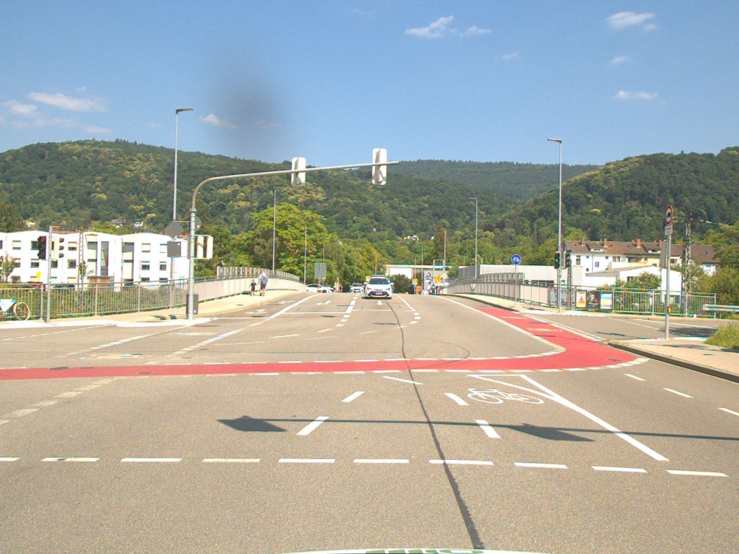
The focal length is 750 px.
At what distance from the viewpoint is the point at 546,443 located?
7360 mm

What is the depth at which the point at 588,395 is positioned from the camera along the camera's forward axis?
10730 millimetres

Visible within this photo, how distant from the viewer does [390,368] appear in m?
13.3

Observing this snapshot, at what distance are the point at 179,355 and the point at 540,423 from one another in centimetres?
926

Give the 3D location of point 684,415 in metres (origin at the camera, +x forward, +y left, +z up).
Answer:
(9.34, -3.97, -1.67)

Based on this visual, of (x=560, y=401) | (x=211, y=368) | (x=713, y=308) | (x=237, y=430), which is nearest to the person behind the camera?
(x=237, y=430)

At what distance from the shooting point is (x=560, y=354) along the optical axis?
17.2 metres

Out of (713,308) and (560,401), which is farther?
(713,308)

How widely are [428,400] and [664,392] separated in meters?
4.23

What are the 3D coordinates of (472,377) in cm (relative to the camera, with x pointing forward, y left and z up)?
(1232, -170, -159)

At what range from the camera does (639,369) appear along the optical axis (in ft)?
48.5

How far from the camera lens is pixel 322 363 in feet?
46.5

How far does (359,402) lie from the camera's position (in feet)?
31.4

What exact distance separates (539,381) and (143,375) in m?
6.46

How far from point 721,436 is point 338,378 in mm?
5846

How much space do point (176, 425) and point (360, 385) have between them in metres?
3.71

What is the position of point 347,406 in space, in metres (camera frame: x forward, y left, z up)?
(9.07, 0.27, -1.50)

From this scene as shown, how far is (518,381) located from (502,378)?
0.37 meters

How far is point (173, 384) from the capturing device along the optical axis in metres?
11.1

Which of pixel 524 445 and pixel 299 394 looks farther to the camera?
pixel 299 394

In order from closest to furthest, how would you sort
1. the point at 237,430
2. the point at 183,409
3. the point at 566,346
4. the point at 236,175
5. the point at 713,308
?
1. the point at 237,430
2. the point at 183,409
3. the point at 566,346
4. the point at 236,175
5. the point at 713,308

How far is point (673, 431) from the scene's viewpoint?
8157 mm

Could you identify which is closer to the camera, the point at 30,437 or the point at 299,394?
the point at 30,437
